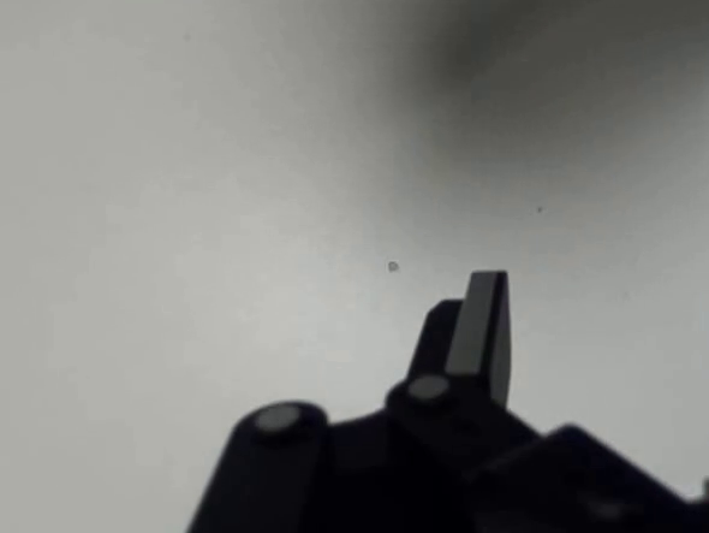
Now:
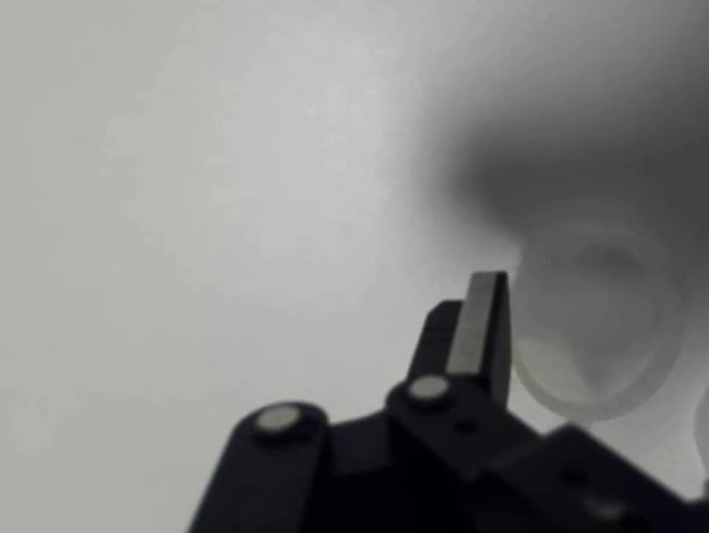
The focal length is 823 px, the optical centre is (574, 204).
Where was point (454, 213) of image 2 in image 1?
hidden
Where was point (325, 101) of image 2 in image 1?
hidden
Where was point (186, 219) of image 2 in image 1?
out of view
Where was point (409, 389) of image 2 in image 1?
on the gripper
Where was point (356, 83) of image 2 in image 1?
hidden
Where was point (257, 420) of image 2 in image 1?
on the gripper
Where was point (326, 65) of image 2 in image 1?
hidden
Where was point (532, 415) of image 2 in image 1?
out of view
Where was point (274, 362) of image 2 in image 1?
out of view
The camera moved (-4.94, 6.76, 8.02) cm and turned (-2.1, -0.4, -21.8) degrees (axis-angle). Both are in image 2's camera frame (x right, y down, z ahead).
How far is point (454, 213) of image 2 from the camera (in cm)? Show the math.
Match in image 1: hidden, so can't triangulate
Depth ≈ 18.5 cm
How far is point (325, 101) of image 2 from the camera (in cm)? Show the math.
Match in image 1: hidden, so can't triangulate
Depth ≈ 17.6 cm
